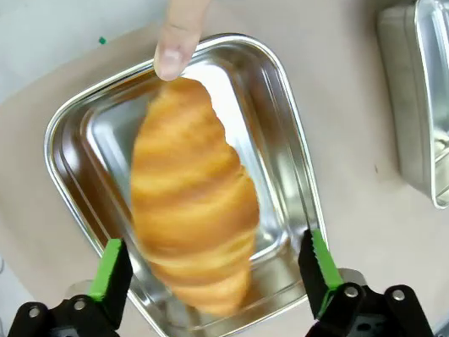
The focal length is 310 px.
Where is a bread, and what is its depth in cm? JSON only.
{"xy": [194, 201], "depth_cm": 14.7}
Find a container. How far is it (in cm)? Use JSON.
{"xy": [91, 134], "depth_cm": 18.6}
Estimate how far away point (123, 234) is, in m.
0.205
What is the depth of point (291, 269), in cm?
22.1
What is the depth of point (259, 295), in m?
0.212
